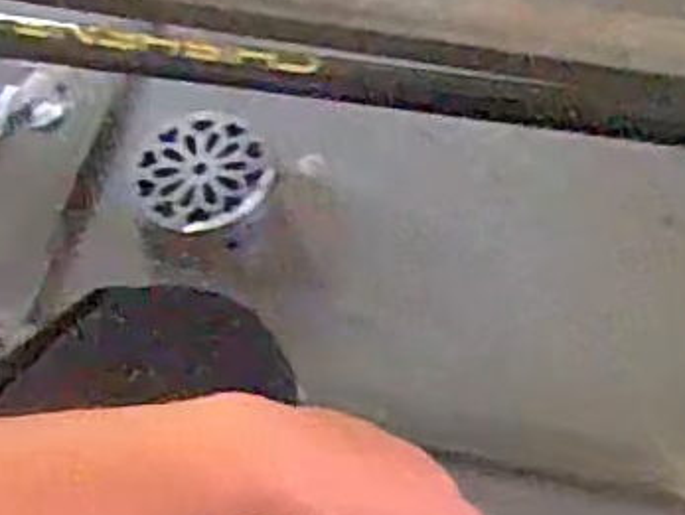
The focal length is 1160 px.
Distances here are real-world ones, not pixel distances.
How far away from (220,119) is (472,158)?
24.1 cm

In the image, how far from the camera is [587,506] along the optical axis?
0.96 m

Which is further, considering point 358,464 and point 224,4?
point 224,4

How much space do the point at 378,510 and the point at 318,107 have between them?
0.67m

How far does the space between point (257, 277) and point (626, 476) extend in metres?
0.36

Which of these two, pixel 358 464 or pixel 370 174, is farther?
pixel 370 174

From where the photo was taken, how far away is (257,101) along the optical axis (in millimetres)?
1115

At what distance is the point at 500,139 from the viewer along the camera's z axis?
1.08m

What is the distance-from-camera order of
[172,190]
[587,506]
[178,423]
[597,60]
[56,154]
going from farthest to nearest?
1. [56,154]
2. [172,190]
3. [587,506]
4. [597,60]
5. [178,423]

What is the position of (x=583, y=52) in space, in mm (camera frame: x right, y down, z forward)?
(119, -102, 580)

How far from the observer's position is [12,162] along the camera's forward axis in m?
1.17

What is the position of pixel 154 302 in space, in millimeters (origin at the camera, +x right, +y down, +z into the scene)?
(-170, 41, 1048)

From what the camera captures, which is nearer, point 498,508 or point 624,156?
point 498,508

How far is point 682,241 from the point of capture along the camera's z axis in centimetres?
109.3

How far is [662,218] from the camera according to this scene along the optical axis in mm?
1104

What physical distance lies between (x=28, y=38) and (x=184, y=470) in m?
0.21

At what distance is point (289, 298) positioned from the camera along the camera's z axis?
3.461 feet

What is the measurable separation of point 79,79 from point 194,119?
14.0 cm

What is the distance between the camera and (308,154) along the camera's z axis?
112.7cm

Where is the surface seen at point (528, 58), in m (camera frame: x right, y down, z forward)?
(0.093, -0.100, 0.587)

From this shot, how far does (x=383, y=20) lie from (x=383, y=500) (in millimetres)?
241

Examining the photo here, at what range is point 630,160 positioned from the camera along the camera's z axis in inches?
43.81

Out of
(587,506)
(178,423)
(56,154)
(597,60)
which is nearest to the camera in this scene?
(178,423)
